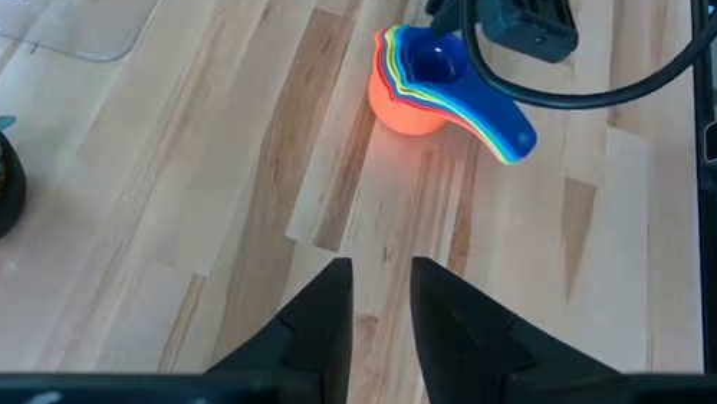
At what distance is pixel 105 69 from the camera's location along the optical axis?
391mm

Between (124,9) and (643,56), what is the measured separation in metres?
0.528

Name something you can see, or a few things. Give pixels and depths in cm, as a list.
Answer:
- measuring cups (434, 84): 36.7 cm

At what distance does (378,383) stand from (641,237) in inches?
10.74

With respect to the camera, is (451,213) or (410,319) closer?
(410,319)

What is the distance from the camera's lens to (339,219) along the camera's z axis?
0.381 meters

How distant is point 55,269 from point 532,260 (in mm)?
373

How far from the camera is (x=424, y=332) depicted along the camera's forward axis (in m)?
0.094

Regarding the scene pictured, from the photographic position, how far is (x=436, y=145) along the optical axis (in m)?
0.422

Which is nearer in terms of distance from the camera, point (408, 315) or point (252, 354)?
point (252, 354)

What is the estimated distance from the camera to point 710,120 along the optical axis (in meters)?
0.483

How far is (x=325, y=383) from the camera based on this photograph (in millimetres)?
58

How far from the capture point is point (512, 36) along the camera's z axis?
0.249 metres

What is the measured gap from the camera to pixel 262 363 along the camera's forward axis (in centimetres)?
6.0

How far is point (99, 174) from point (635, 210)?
1.528 ft

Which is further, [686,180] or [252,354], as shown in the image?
[686,180]

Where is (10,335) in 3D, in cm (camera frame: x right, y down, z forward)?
(-23.9, 9.2, 30.9)

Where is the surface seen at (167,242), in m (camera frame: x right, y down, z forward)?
(-0.146, 0.031, 0.350)
